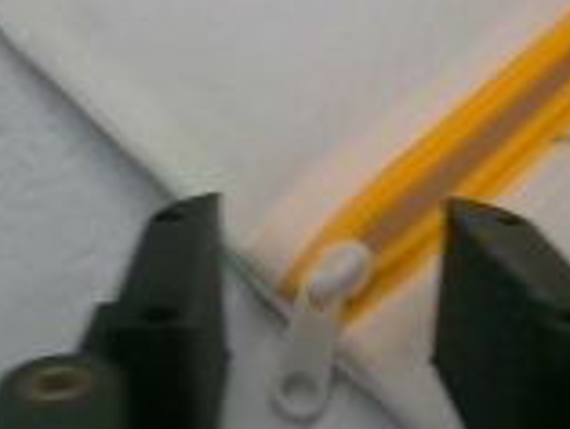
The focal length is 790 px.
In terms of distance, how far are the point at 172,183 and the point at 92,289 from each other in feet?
0.072

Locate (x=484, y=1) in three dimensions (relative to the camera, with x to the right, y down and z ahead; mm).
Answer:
(38, -40, 154)

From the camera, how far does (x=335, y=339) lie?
0.394 feet

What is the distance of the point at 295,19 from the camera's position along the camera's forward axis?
14.8cm

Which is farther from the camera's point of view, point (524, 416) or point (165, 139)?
point (165, 139)

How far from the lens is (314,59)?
0.144 metres

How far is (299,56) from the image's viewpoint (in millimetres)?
144

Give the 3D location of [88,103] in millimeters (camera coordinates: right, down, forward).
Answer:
(-33, -19, 136)

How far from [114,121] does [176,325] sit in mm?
67

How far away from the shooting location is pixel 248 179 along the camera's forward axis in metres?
0.132

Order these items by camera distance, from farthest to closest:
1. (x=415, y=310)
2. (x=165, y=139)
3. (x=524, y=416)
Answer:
(x=165, y=139), (x=415, y=310), (x=524, y=416)

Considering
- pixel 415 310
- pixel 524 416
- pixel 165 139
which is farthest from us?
pixel 165 139

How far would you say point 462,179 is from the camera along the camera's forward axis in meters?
0.135

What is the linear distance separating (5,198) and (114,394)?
0.217 ft

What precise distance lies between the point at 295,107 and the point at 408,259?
3.7 centimetres

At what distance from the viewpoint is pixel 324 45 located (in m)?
0.146

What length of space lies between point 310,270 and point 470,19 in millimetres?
67

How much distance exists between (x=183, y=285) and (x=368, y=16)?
0.085 meters

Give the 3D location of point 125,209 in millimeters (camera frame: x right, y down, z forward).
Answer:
(-26, -1, 128)

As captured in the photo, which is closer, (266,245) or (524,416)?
(524,416)

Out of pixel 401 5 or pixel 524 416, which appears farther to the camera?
pixel 401 5

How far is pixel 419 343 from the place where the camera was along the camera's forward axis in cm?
11.4

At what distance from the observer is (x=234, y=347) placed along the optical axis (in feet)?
0.400
